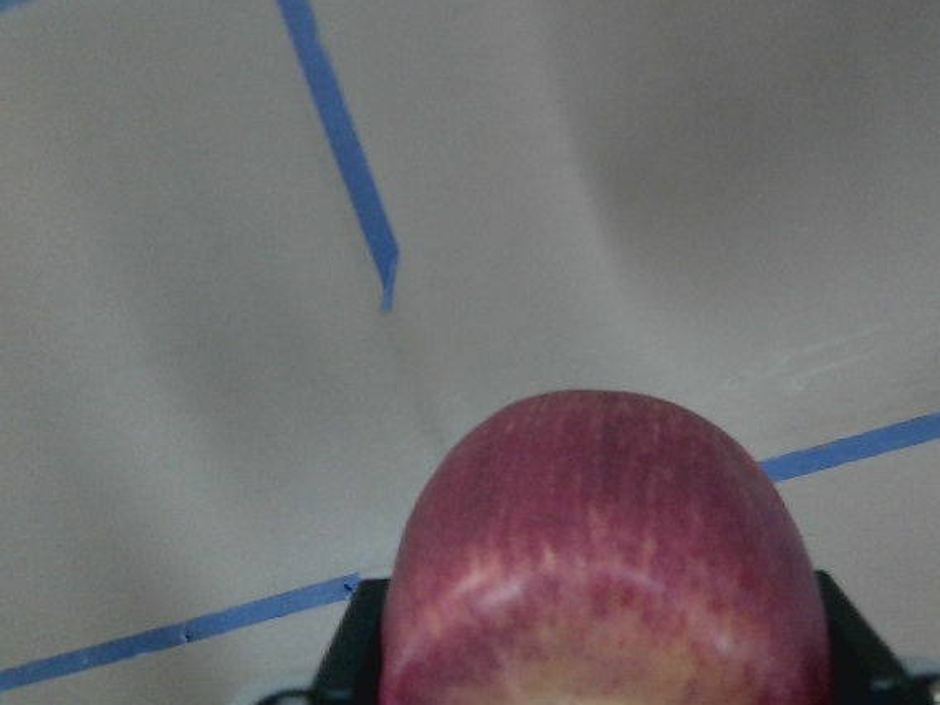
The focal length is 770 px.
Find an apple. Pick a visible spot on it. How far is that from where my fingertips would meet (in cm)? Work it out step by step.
Where the fingertips would meet: pixel (591, 608), depth ≈ 16.0 cm
Apple: pixel (604, 566), depth ≈ 11.1 cm
Ahead = object depth − fingertip depth = 11.1 − 16.0 = -4.9 cm
Right of the fingertips ≈ -0.1 cm
Down from the fingertips ≈ -2.4 cm
Straight-line distance = √(ahead² + right² + down²) = √((-4.9)² + (-0.1)² + (-2.4)²) = 5.5 cm
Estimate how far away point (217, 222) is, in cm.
26.3
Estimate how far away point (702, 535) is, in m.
0.116
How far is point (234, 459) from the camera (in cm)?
28.9
